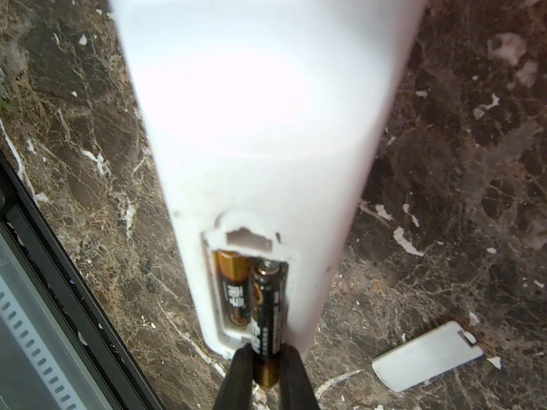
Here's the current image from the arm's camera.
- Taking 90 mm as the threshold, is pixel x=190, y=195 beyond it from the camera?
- no
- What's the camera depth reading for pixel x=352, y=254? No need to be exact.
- About 169 mm.
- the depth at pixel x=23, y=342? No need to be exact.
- The depth is 263 mm.
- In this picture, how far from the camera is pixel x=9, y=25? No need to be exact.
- It's about 203 mm away.
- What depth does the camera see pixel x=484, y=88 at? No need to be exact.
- Somewhere near 140 mm.
